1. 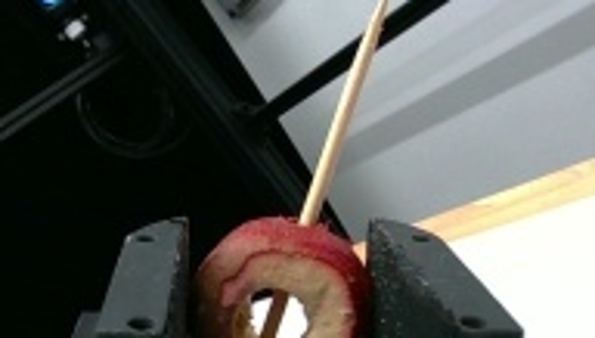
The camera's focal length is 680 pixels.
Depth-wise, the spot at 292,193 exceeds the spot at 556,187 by one hundred four centimetres.
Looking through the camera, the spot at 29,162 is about one hundred twenty-nine centimetres away.
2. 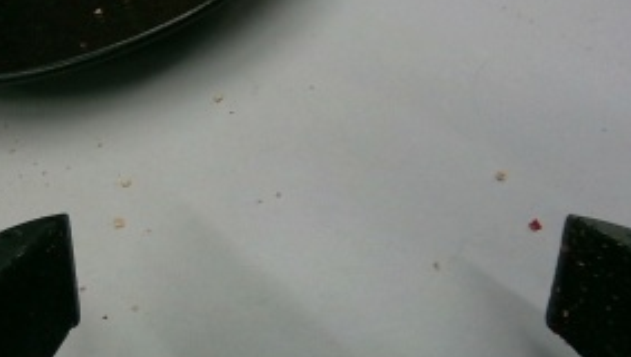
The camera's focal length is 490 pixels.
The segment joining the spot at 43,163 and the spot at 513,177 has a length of thirteen centimetres.
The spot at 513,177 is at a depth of thirteen centimetres.
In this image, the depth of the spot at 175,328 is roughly eleven centimetres.
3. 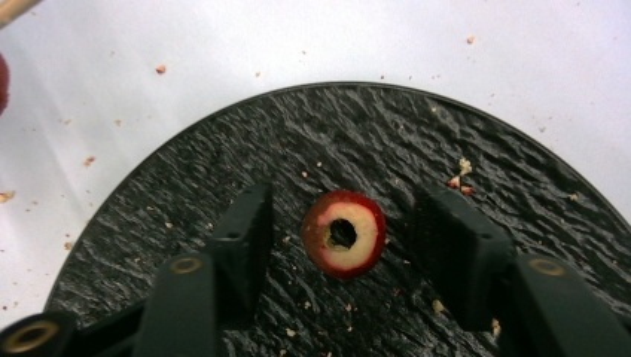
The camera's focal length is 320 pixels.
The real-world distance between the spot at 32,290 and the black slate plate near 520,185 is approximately twenty centimetres.
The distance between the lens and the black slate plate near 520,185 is eleven centimetres.
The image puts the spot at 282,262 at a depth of twelve centimetres.
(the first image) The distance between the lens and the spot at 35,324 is one hundred twenty centimetres.
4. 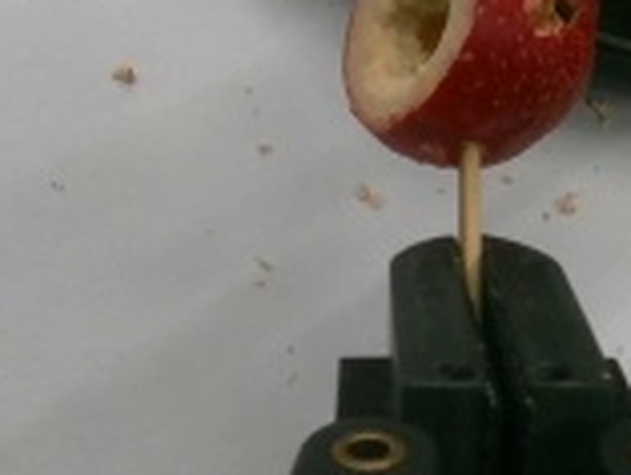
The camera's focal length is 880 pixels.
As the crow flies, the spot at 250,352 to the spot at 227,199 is three centimetres.
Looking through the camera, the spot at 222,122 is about seventeen centimetres away.
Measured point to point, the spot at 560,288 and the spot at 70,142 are eleven centimetres apart.
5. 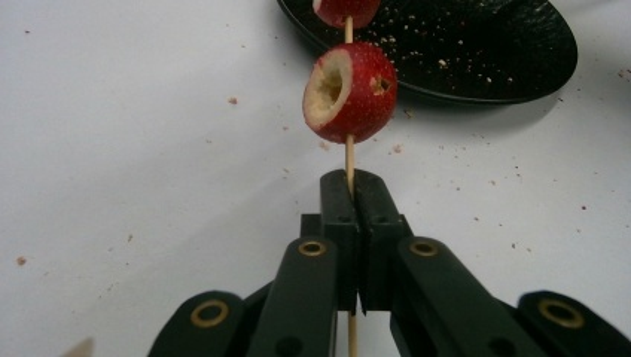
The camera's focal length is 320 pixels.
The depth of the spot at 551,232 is fifteen centimetres.
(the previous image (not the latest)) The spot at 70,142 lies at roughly sixteen centimetres from the camera.
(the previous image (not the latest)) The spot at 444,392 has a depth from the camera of eight centimetres.
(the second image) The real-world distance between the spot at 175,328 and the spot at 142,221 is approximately three centimetres.
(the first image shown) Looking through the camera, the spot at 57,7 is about one hundred forty-three centimetres away.
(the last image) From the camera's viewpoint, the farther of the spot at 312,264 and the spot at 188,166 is the spot at 188,166.
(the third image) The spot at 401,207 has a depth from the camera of twelve centimetres.
